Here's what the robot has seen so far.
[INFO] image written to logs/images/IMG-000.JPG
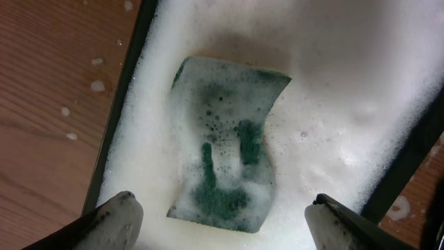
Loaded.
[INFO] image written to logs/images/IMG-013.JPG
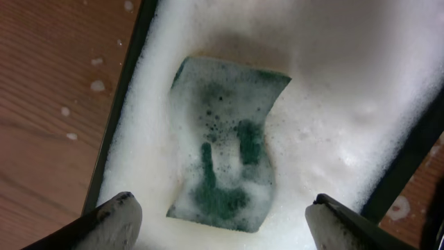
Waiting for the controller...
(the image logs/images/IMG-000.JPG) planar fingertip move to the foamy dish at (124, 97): Left: 3.1 in, up: 0.5 in.
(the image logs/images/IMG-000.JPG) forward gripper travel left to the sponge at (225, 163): 2.6 in.
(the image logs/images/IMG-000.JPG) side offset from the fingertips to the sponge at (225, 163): Right: 0.1 in.
